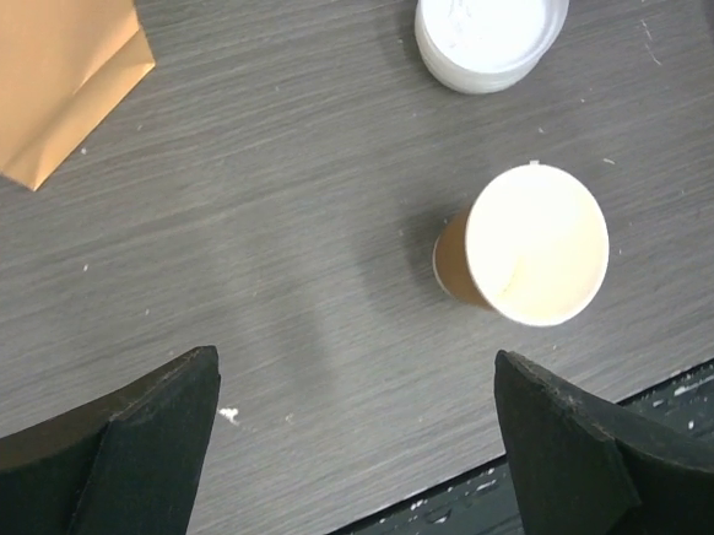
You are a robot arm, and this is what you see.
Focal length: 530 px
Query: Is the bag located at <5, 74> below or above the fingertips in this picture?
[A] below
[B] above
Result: [B] above
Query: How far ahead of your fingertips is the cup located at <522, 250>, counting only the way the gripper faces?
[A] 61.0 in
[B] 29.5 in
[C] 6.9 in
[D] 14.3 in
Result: [C] 6.9 in
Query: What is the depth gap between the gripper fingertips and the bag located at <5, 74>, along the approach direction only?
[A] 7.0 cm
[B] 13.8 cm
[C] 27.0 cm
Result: [B] 13.8 cm
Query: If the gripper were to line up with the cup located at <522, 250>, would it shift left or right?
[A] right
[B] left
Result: [A] right
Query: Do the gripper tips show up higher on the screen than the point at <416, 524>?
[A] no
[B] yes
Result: [B] yes
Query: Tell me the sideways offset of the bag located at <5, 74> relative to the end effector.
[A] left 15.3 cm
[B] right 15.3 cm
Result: [A] left 15.3 cm
